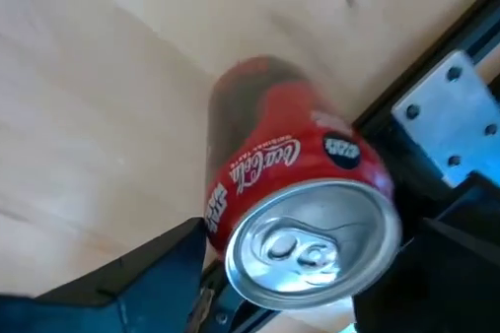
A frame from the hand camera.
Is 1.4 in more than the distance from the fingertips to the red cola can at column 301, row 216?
Yes.

